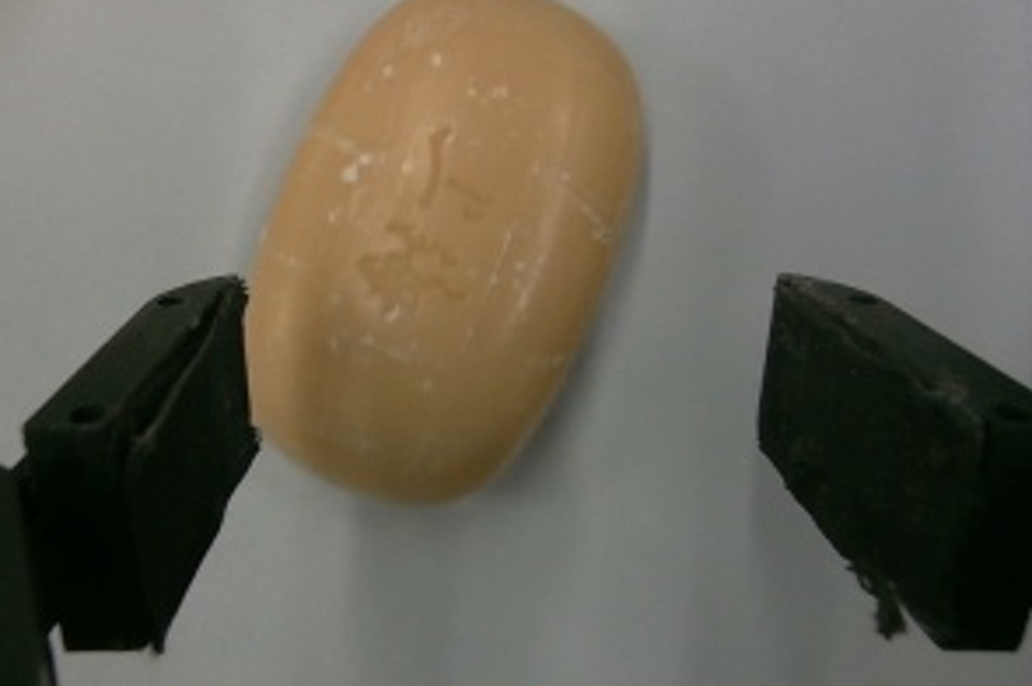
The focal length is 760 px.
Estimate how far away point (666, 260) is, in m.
0.145
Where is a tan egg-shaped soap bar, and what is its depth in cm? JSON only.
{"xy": [442, 236], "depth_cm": 11.9}
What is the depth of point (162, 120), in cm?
15.3
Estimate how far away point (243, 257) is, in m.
0.149
